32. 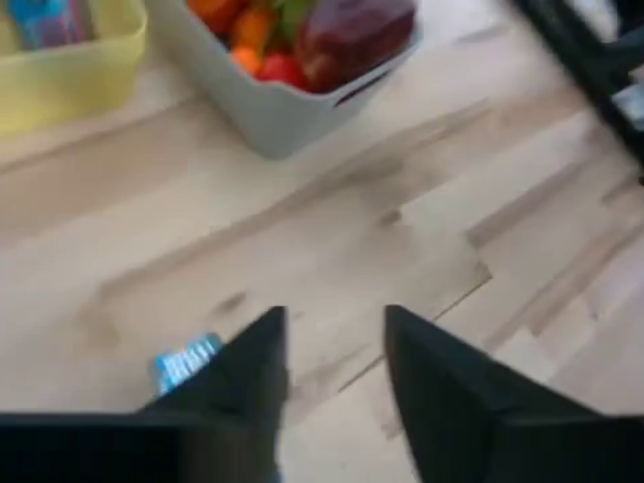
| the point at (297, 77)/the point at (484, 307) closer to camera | point at (297, 77) |
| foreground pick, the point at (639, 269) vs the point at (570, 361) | point at (570, 361) |
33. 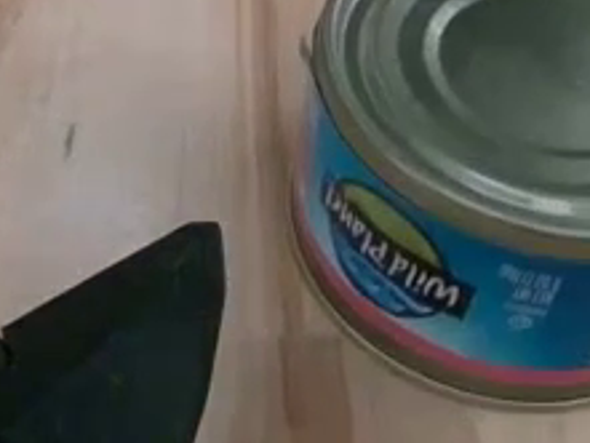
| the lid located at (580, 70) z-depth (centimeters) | 13.4 |
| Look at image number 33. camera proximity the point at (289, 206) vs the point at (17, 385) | point at (17, 385) |
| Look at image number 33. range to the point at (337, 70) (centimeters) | 13.3 |
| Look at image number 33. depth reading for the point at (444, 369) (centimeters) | 14.2 |
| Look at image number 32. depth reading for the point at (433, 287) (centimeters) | 33.4 |
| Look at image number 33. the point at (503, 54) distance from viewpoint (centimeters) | 13.6 |
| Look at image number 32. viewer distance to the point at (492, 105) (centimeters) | 44.6 |
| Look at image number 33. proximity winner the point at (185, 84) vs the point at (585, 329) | point at (585, 329) |
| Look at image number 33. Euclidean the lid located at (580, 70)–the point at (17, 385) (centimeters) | 9.9 |
